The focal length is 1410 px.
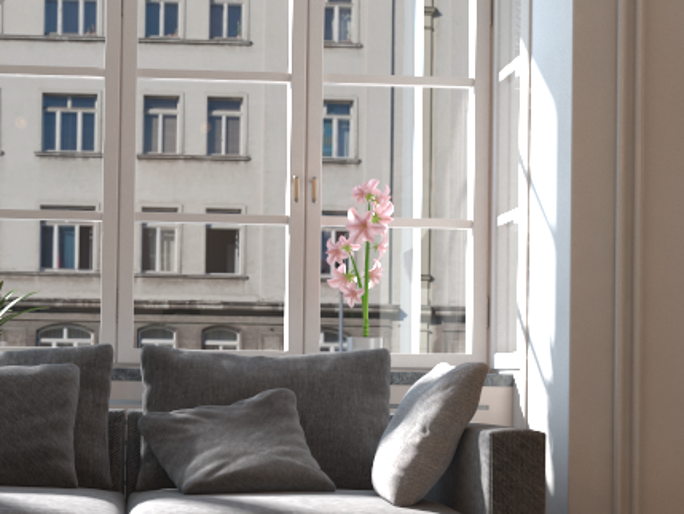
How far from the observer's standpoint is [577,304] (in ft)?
14.4

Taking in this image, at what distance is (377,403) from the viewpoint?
15.0 feet

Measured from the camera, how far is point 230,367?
14.9 feet

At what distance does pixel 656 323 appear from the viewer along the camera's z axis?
14.5 ft

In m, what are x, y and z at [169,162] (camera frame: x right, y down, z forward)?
(-7.31, -4.01, 59.73)

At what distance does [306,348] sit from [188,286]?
5434 cm

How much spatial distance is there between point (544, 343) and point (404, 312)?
53243 mm

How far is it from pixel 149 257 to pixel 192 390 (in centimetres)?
5551

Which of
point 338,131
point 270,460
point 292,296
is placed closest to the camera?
point 270,460

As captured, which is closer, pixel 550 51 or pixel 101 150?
pixel 550 51

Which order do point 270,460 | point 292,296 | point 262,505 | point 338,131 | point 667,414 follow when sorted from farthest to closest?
point 338,131 → point 292,296 → point 667,414 → point 270,460 → point 262,505

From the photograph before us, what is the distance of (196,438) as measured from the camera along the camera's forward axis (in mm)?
4227

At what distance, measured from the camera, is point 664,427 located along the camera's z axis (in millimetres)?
4397

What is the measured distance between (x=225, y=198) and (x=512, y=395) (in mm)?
54747

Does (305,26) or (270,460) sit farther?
(305,26)

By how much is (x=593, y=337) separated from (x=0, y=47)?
59.0m

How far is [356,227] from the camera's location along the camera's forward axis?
5.03m

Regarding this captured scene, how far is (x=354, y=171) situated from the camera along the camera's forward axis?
2313 inches

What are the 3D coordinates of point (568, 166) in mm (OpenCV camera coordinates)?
(690, -273, 4451)

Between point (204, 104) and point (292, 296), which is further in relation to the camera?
point (204, 104)

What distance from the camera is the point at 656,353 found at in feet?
14.5

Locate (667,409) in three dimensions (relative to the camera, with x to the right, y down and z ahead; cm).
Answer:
(99, 47, 440)

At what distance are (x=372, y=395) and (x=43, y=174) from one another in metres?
57.1
